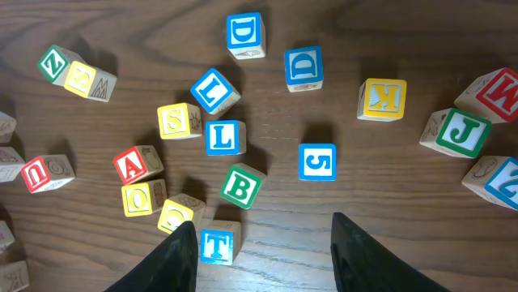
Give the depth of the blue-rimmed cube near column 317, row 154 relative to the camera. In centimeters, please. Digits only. 21.5
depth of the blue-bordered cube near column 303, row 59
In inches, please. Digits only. 8.6
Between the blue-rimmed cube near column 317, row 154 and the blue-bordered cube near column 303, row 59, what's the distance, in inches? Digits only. 3.1
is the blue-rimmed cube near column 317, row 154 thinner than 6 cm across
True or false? true
